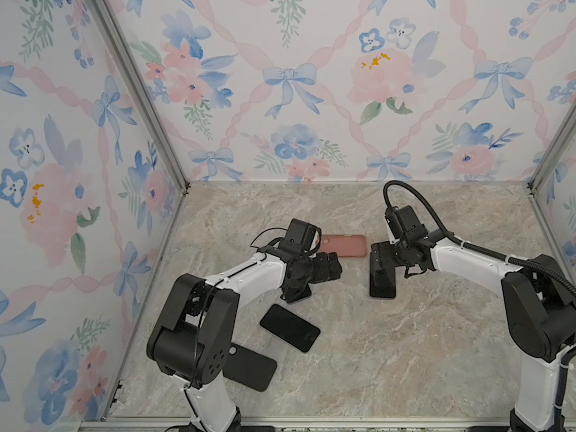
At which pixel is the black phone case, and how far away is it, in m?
(255, 370), 0.861 m
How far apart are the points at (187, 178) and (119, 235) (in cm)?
37.4
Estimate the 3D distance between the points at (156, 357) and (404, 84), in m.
0.866
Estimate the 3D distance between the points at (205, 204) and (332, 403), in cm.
71.8
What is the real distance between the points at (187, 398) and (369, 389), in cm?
42.4
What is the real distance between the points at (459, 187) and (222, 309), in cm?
96.0
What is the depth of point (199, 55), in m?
0.931
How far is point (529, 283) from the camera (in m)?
0.528
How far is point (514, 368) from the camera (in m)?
0.862
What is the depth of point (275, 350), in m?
0.888
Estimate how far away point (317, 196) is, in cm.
120.5
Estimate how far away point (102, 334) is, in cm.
84.5
